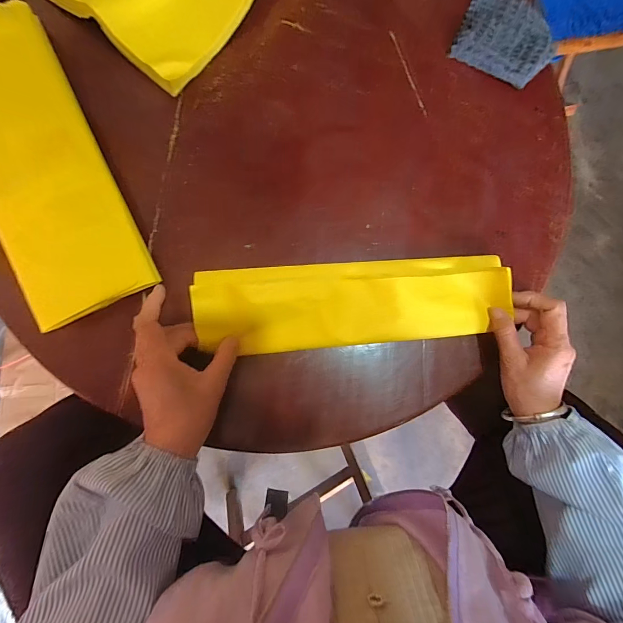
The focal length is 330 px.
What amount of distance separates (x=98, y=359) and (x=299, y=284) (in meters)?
0.235

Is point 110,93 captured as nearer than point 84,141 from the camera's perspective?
No

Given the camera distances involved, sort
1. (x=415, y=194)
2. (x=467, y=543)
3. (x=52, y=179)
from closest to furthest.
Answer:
1. (x=467, y=543)
2. (x=52, y=179)
3. (x=415, y=194)

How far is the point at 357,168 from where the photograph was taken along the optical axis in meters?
0.406

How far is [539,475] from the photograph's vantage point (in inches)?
13.29

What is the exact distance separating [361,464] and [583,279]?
844mm

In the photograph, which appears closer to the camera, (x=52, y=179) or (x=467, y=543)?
(x=467, y=543)

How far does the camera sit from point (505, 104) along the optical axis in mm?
418

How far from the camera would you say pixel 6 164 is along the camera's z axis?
0.338 meters

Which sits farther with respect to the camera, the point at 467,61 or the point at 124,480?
the point at 467,61

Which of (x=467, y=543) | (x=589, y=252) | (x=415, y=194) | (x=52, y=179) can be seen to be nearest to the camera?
(x=467, y=543)

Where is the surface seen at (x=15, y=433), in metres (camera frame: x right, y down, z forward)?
(-0.332, 0.135, 0.392)

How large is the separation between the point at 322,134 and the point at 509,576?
457 millimetres

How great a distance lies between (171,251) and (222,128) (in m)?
0.162

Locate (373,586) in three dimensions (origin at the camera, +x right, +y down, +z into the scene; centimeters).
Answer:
(4.5, 19.5, 24.6)

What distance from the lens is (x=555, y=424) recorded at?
0.336 meters

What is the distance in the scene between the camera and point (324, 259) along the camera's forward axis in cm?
39.9

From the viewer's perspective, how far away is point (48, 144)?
34.6 centimetres

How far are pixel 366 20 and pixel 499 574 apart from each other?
60.6cm

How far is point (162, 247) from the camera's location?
38.3 cm

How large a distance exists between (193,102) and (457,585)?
53.0cm

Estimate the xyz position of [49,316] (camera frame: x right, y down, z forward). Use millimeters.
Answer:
(-261, 4, 341)

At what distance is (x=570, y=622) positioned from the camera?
0.239 m
